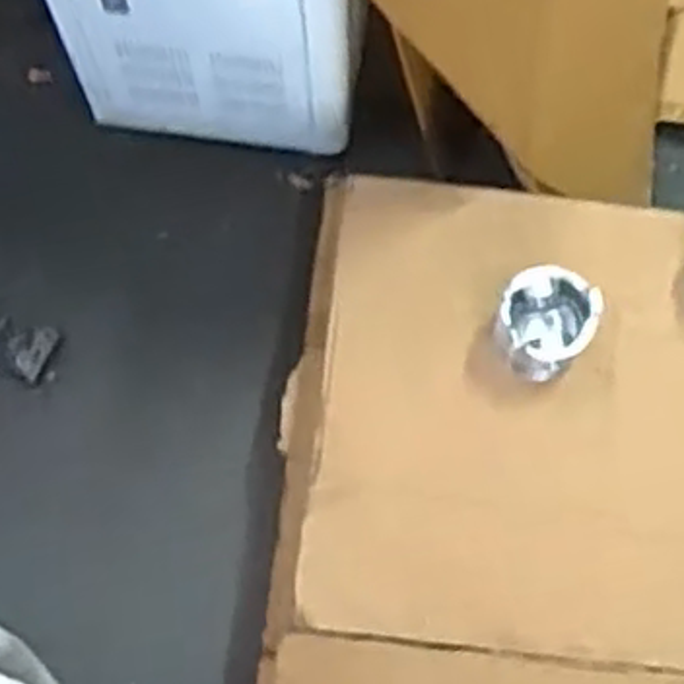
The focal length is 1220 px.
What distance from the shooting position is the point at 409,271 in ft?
4.29

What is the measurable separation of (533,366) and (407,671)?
32.8 cm

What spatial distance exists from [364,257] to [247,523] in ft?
1.12

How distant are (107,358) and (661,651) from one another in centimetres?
72.2

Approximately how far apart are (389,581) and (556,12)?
719 mm

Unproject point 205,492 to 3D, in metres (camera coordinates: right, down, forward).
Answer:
(-0.158, 0.176, 1.432)

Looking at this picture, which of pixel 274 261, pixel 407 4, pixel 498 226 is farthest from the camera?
pixel 274 261

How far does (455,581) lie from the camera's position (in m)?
1.21

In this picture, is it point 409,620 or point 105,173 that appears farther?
point 105,173

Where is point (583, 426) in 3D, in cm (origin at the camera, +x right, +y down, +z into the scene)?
(25.2, 8.8, 125.8)

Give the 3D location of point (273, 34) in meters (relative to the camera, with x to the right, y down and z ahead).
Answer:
(-0.070, -0.318, 1.270)

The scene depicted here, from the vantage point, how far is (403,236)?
131.6 cm

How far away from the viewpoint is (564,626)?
119.0cm

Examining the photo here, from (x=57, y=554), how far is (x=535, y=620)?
583 mm

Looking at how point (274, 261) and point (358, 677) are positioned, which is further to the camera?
point (274, 261)

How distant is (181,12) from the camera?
1.24 metres

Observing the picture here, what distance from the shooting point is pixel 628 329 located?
4.233 ft

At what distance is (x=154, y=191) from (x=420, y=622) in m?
0.66

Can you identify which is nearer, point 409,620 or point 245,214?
point 409,620

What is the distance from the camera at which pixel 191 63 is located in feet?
4.38

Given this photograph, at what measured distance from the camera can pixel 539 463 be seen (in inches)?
49.15

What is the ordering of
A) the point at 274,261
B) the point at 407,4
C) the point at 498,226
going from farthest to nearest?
1. the point at 274,261
2. the point at 498,226
3. the point at 407,4

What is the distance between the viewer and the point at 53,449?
1476 millimetres
